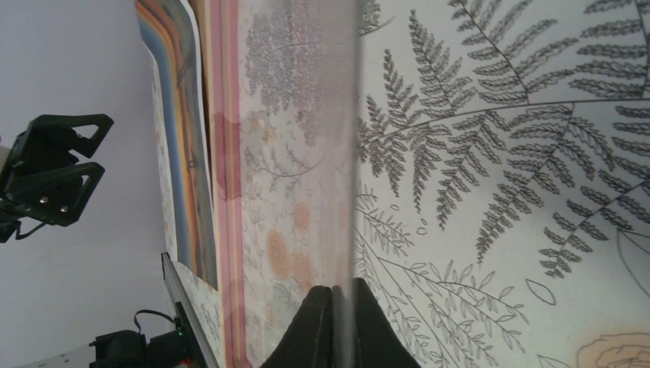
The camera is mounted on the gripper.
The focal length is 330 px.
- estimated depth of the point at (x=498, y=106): 4 inches.
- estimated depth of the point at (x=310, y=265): 8 inches.
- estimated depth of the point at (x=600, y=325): 3 inches.
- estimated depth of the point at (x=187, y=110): 16 inches.
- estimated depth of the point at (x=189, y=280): 23 inches.
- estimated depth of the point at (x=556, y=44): 3 inches.
